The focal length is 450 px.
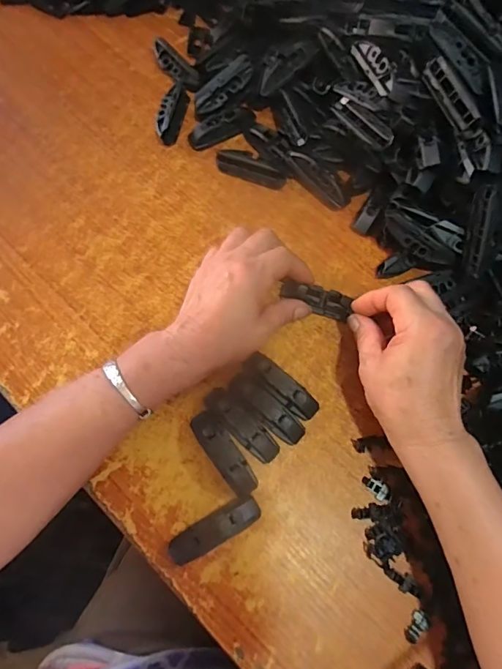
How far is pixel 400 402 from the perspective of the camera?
301 mm

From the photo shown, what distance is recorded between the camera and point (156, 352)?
1.096 feet

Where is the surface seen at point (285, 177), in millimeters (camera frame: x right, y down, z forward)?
(34, -154, 438)

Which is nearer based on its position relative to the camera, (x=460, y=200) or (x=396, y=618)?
(x=396, y=618)

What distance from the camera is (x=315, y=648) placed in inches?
12.92

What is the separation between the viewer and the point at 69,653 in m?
0.395

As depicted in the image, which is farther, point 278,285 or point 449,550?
point 278,285

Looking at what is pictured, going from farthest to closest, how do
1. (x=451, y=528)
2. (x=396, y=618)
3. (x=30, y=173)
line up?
(x=30, y=173) > (x=396, y=618) > (x=451, y=528)

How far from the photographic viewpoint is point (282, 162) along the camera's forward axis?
0.443 m

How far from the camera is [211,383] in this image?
38.6cm

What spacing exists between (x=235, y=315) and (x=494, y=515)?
21.4 centimetres

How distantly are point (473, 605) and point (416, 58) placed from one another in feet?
1.383

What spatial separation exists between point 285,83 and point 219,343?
0.285m

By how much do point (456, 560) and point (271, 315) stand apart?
0.212 metres

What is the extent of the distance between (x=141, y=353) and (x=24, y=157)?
0.265 metres

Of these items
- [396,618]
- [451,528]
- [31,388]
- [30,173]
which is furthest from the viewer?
[30,173]

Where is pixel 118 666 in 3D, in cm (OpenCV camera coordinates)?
(-10.8, 27.0, 36.4)

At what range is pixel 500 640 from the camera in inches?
9.92

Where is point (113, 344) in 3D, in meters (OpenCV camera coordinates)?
(-0.122, 0.009, 0.396)

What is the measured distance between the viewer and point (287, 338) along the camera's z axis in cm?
39.9

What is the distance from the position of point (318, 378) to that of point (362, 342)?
0.193 ft

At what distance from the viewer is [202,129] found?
0.447m
